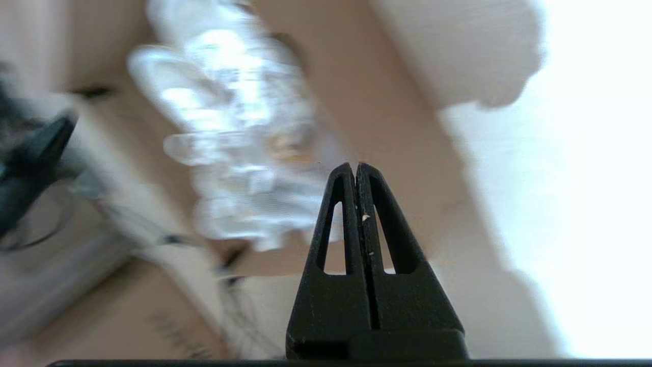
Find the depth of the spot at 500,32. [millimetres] about 217 millimetres
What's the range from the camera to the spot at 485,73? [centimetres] about 23.5 centimetres
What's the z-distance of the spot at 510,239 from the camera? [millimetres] about 314 millimetres
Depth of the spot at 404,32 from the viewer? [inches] about 9.5 inches
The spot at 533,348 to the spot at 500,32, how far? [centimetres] about 37.0 centimetres
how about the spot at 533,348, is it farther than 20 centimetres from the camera yes
